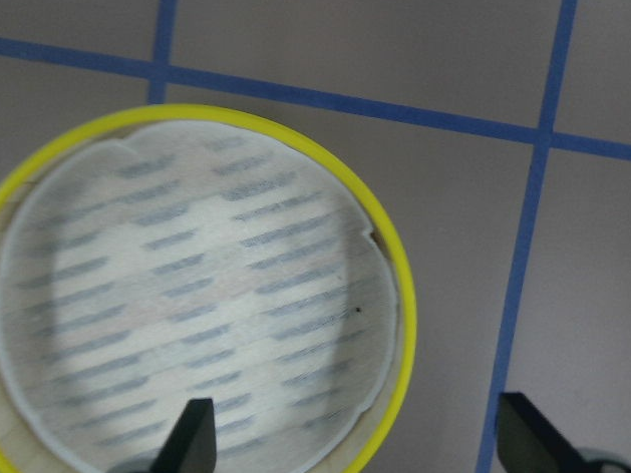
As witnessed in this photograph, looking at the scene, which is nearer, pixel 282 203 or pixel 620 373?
pixel 282 203

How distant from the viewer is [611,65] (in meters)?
0.280

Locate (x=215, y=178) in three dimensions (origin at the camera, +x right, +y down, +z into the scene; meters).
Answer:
(-0.055, -0.031, 0.253)

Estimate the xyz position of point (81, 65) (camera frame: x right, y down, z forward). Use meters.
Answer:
(-0.132, -0.097, 0.262)

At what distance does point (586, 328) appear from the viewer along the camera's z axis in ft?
0.974

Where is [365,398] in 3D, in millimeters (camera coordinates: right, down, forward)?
(30, 96, 274)

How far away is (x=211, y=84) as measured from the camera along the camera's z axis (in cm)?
26.7

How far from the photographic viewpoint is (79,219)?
0.249 meters

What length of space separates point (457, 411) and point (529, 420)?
0.185 metres

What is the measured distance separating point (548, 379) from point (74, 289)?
292 mm

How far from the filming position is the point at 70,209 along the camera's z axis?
0.248 meters

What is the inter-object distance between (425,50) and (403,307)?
0.152 meters

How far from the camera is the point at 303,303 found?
270 mm

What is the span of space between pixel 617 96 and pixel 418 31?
131 millimetres

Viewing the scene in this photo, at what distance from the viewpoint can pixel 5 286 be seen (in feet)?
0.797

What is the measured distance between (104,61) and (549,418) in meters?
0.351

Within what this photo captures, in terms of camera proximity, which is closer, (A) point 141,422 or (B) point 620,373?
(A) point 141,422

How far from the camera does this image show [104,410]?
259mm

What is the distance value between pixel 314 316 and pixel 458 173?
0.402ft

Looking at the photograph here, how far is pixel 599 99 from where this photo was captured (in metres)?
0.282
